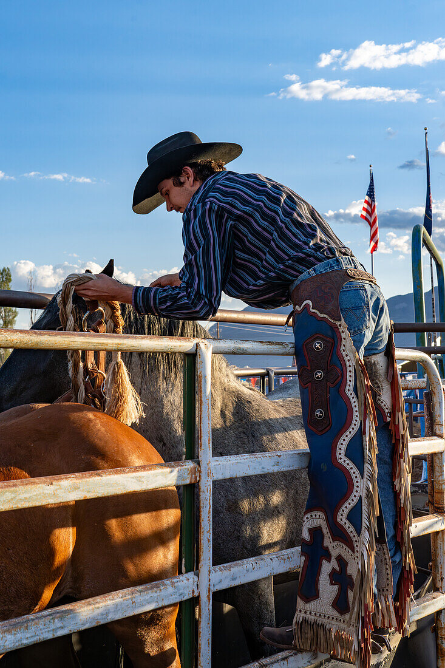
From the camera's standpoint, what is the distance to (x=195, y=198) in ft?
6.47

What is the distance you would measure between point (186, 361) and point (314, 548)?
736 millimetres

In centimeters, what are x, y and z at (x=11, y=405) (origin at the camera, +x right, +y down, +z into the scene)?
(-114, 38, 287)

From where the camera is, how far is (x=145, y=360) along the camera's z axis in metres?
2.62

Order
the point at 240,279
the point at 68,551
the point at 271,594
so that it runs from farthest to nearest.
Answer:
the point at 271,594, the point at 240,279, the point at 68,551

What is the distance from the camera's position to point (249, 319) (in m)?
3.34

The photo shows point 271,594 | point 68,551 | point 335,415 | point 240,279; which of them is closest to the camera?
point 68,551

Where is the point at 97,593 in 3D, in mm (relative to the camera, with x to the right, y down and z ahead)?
(-340, 705, 1447)

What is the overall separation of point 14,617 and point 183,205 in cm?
157

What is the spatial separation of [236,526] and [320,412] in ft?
3.86

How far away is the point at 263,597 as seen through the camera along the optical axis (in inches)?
98.4

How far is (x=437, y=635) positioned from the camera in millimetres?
2312

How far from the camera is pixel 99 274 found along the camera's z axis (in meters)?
1.94

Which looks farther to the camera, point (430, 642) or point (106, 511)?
point (430, 642)

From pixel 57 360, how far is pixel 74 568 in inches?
62.8

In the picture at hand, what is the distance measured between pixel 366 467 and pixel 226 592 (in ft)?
4.12

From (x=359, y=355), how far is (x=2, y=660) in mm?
2101

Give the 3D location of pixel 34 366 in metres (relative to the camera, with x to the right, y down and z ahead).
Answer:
(-1.02, 0.18, 2.90)

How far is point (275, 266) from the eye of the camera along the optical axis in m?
1.88

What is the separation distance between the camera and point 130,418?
1.89 metres

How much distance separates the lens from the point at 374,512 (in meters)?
1.63

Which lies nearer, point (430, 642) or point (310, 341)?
point (310, 341)

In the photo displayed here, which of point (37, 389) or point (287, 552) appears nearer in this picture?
point (287, 552)
